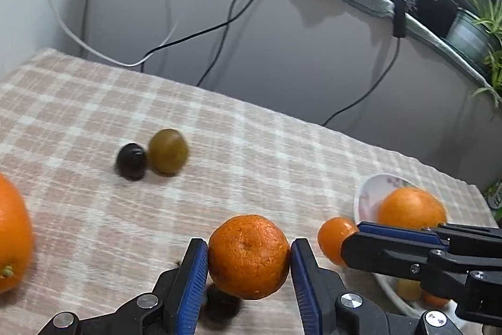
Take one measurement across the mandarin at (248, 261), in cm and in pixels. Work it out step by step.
Actual span ≈ 4.0 cm
Edge pixels: (248, 214), (248, 300)
Span in pixels = 300 − 214 = 86 px
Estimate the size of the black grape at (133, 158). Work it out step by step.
Actual span ≈ 2.7 cm
Edge pixels: (126, 179), (138, 144)
Span in pixels = √((138 − 126)² + (179 − 144)²) = 37 px
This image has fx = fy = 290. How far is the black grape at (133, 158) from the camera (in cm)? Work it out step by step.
Depth = focal length × actual span / span in pixels = 290 × 2.7 / 37 = 21.2 cm
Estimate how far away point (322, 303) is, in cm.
7.9
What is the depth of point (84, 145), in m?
0.21
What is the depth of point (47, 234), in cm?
14.7
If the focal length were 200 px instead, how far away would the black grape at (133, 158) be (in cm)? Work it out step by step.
Depth = focal length × actual span / span in pixels = 200 × 2.7 / 37 = 14.6 cm
